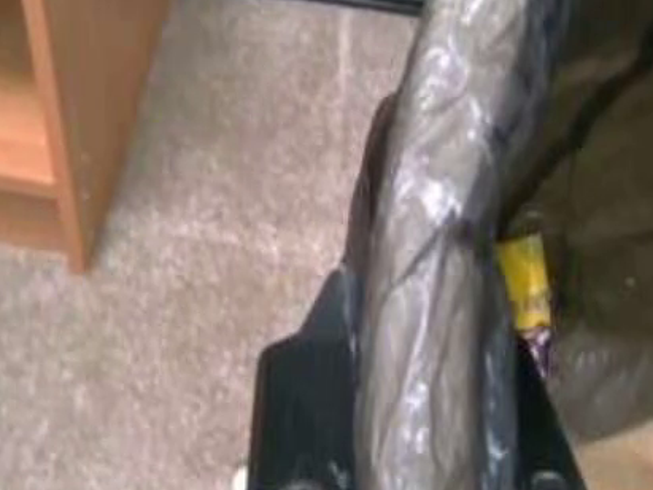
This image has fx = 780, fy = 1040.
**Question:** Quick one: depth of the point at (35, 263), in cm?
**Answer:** ~63cm

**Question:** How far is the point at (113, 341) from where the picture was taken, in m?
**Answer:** ~0.59m

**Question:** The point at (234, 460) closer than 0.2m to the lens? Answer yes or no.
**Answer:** no

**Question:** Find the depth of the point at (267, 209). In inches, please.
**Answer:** ~26in

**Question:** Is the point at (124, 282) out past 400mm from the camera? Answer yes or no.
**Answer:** yes

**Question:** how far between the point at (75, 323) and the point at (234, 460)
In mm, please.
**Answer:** ~156mm

